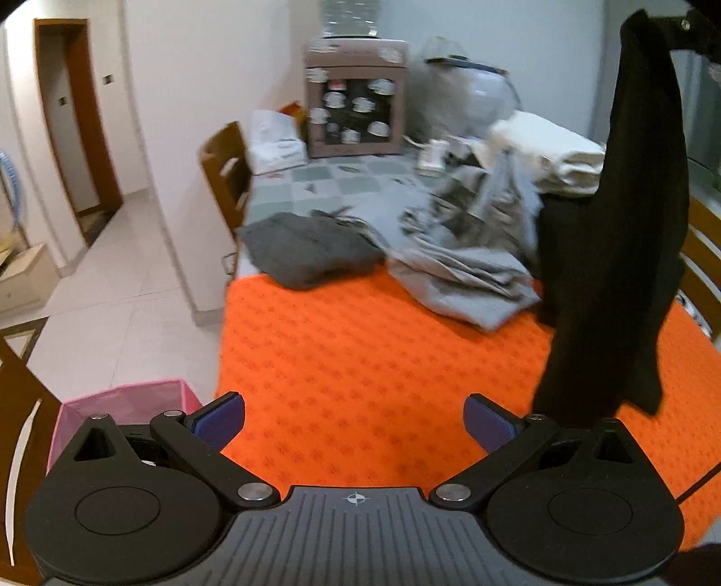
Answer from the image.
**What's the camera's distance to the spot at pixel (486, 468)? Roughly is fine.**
7 cm

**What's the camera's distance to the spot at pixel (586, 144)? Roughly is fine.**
43 cm

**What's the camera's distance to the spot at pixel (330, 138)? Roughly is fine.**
83 cm

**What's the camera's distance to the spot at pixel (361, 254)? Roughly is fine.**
44 cm

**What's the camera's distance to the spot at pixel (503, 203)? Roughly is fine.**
38 cm

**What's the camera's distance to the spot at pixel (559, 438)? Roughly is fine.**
8 cm

